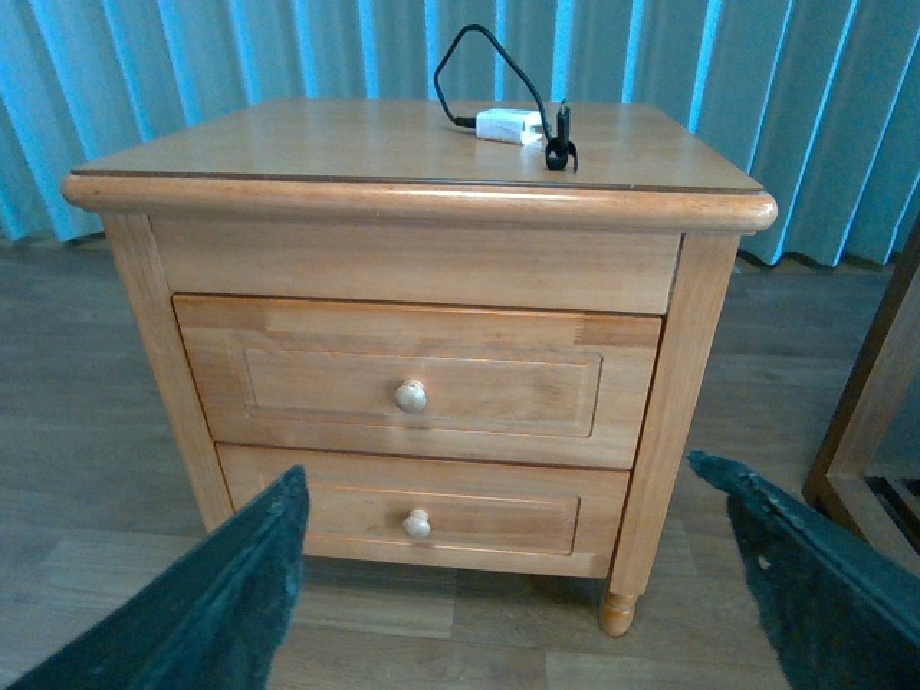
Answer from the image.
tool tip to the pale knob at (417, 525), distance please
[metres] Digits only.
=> 0.447
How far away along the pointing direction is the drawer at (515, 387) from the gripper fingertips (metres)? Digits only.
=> 0.301
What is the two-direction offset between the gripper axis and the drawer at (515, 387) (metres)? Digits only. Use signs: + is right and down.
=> (+0.034, +0.180)
